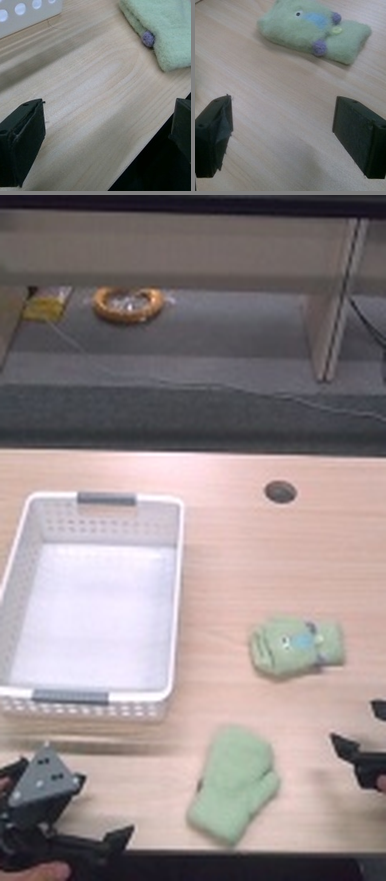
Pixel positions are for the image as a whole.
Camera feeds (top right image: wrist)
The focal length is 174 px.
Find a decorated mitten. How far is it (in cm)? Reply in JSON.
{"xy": [315, 30], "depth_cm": 17.4}
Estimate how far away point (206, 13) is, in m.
0.23
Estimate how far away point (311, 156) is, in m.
0.13
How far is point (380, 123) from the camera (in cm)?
6.8
